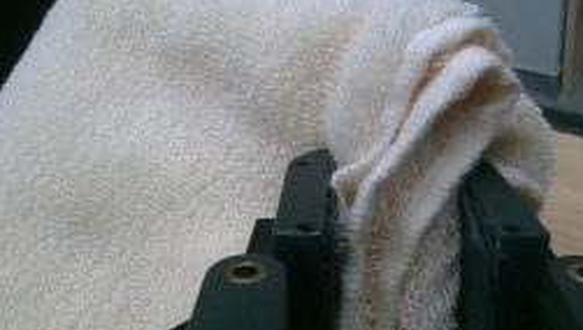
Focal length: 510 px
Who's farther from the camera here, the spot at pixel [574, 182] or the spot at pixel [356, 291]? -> The spot at pixel [574, 182]
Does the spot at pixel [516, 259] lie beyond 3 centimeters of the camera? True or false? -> True
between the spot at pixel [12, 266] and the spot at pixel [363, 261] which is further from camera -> The spot at pixel [12, 266]
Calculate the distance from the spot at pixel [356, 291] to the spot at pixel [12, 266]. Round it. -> 10 centimeters
